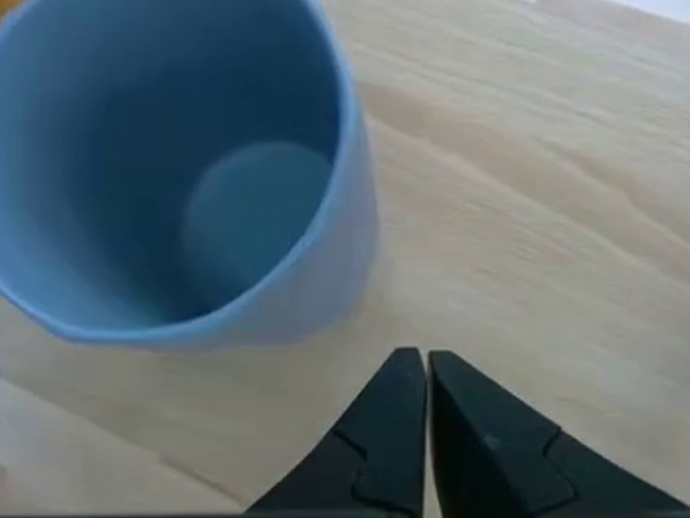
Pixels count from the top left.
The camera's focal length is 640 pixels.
Question: What's the camera-distance offset of the surface at (548,396) beyond the surface at (68,115)?
[A] 1.3 inches [B] 0.4 inches [C] 0.7 inches
Answer: A

Question: the depth at the surface at (530,40)?
[A] 8.9 inches [B] 4.8 inches
Answer: A

Question: Which one's nearer, the surface at (295,435) or the surface at (40,89)?
[A] the surface at (40,89) [B] the surface at (295,435)
Answer: A

Question: Distance from camera to the surface at (576,307): does it exceed 5 inches?
[A] No [B] Yes
Answer: B

Question: is the surface at (36,169) closer than 9.7 inches to the camera
[A] Yes [B] No
Answer: A

